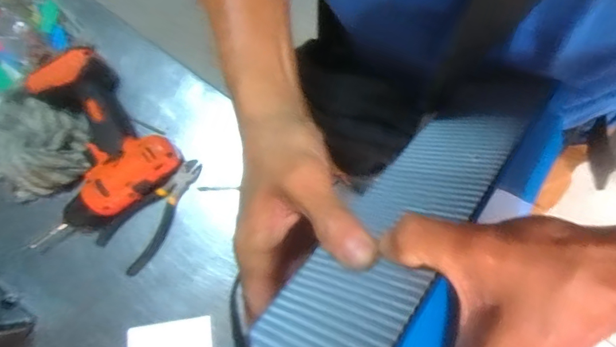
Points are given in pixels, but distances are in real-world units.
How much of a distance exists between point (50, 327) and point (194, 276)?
0.18m

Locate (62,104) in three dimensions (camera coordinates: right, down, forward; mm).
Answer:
(-313, -88, 591)

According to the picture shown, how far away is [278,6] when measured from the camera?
1.031ft

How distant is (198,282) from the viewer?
1.792 feet

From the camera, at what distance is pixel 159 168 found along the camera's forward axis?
540 millimetres

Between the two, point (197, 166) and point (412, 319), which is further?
point (197, 166)

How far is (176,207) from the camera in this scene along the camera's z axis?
1.829 feet

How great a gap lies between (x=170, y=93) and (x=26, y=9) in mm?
224

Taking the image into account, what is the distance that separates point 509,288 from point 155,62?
1.801 ft

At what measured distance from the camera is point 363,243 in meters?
0.22

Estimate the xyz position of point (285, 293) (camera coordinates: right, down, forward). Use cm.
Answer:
(-1.1, 6.3, 23.0)

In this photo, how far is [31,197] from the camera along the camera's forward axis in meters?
0.58

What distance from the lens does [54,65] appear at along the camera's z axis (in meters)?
0.54

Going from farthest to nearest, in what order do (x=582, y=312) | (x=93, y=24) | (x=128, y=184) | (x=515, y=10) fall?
(x=93, y=24)
(x=128, y=184)
(x=515, y=10)
(x=582, y=312)

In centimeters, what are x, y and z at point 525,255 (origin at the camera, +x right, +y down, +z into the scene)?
(9.4, 3.5, 18.1)

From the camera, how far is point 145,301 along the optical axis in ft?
1.79

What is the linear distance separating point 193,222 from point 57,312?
189 mm

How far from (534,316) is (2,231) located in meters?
0.62

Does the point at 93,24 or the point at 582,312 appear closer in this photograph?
the point at 582,312

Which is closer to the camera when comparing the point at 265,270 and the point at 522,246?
the point at 522,246

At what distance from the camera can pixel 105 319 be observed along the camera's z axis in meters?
0.54

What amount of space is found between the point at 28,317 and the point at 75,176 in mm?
175

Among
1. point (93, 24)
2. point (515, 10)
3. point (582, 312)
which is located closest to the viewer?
point (582, 312)
